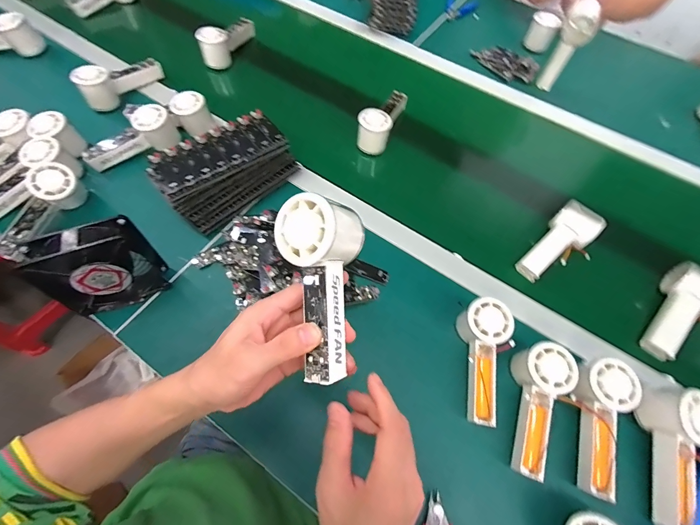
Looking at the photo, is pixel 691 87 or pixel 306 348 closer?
pixel 306 348

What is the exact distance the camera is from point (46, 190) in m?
0.483

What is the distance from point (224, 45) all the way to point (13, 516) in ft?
2.595

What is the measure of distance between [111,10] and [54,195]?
658mm

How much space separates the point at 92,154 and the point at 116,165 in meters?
0.036

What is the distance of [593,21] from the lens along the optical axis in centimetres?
60.7

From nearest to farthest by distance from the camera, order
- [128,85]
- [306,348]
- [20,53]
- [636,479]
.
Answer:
[306,348], [636,479], [128,85], [20,53]

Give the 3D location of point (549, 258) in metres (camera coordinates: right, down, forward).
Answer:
(0.308, -0.005, 0.505)

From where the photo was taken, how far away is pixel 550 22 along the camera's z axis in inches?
30.06

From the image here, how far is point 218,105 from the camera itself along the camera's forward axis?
78.6 centimetres

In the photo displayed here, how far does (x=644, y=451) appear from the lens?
1.312 ft

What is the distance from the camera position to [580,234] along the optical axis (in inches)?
20.24

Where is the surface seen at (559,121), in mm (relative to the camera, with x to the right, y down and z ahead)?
(475, -321, 743)

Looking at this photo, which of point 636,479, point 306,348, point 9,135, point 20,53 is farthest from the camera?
point 20,53

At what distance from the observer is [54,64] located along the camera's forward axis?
0.769 metres

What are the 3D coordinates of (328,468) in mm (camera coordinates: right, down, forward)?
(-17, 155, 247)

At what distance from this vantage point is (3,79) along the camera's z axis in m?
0.741

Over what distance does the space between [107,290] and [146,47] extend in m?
1.188

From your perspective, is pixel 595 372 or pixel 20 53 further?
pixel 20 53

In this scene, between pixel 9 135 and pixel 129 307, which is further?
pixel 9 135

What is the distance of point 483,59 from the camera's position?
751mm

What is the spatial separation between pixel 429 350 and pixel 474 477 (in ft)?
0.556

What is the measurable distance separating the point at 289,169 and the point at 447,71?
502 mm
